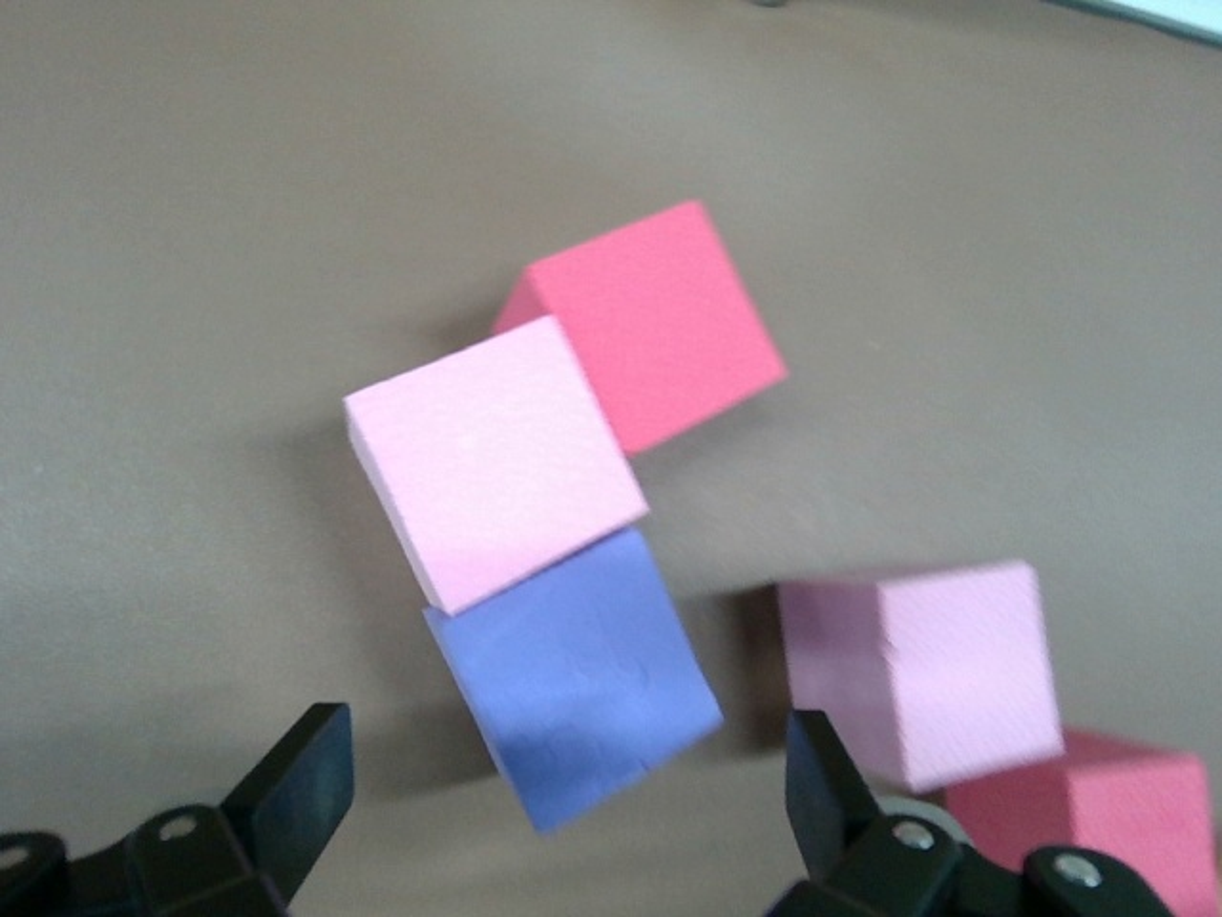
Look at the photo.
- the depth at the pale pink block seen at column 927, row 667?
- about 22.1 cm
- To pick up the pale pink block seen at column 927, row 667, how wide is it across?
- about 8.5 cm
